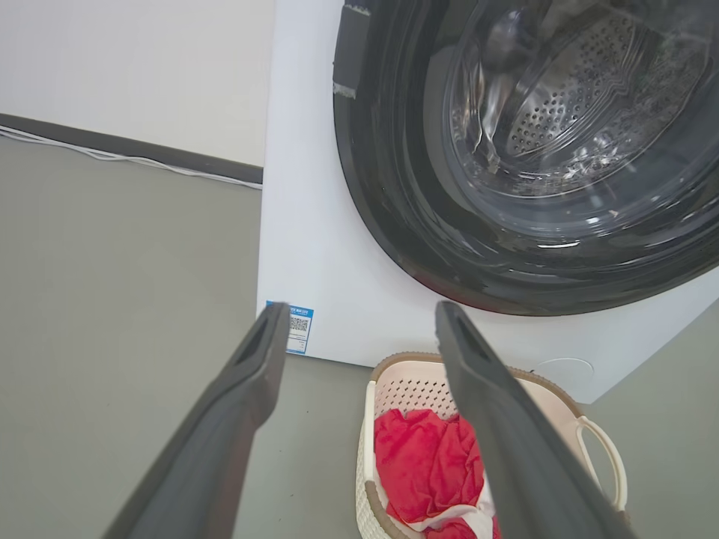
[request] From the camera's point of view, which is nearer: the basket at (415,385) or the spot at pixel (523,200)? Tell me briefly.
[reply] Closer: the spot at pixel (523,200)
[request] From the camera's point of view, which is nearer: the spot at pixel (269,496) or the spot at pixel (456,22)? Tell me briefly.
[reply] Closer: the spot at pixel (456,22)
[request] From the camera's point of view, which is nearer: the spot at pixel (407,429) or the spot at pixel (621,291)? Tell me briefly.
[reply] Closer: the spot at pixel (621,291)
